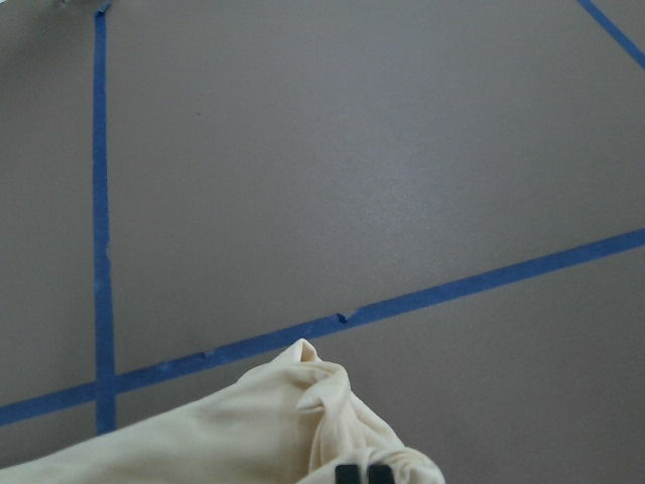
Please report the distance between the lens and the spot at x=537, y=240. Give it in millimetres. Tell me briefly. 268mm, roughly.
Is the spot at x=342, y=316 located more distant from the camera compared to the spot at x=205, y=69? Nope
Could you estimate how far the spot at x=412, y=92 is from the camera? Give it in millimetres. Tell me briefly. It's roughly 341mm from the lens.
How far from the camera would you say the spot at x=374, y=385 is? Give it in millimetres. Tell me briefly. About 231mm from the camera.
